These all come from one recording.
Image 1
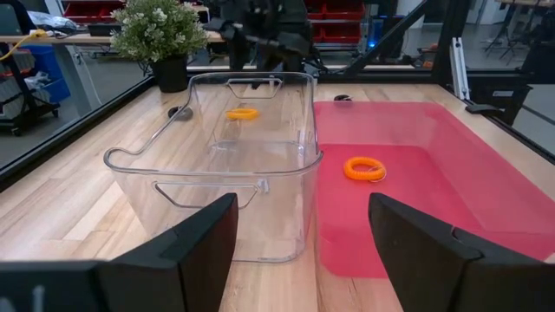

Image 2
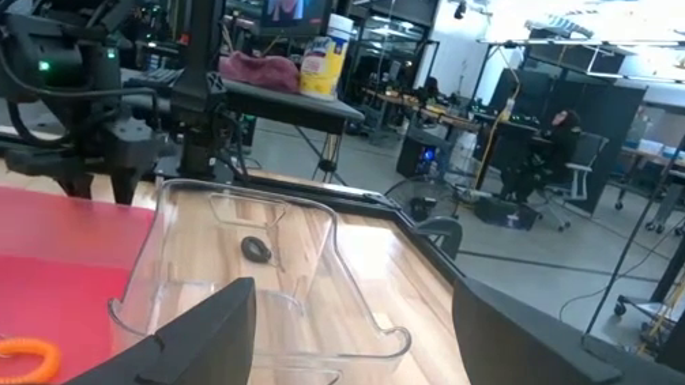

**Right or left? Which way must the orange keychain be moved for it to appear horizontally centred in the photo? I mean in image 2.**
Right.

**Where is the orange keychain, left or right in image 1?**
Right.

